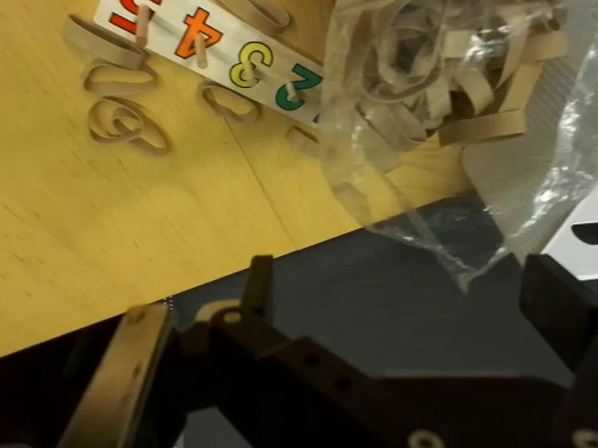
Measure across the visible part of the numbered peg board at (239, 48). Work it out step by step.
Actual size ~ 5.1 cm
Edge pixels: (222, 84), (250, 26)
Size in the image = sqrt((250 - 222)**2 + (84 - 26)**2) = 64 px
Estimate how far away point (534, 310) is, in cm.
15.6
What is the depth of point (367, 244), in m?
0.57
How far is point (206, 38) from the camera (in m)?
0.34
